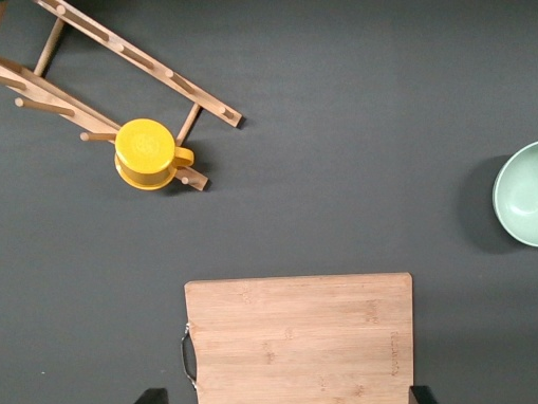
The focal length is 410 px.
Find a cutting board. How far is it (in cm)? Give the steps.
Pixel: (299, 353)
Endpoints: (196, 355), (413, 350)
Size in pixels = √((413 − 196)² + (355 − 350)²) = 217 px
Physical size ≈ 32.4 cm
Depth = focal length × physical size ÷ size in pixels = 410 × 32.4 ÷ 217 = 61.2 cm
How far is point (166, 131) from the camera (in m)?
0.487
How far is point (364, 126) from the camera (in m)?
0.560
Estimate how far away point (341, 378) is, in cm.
61.1
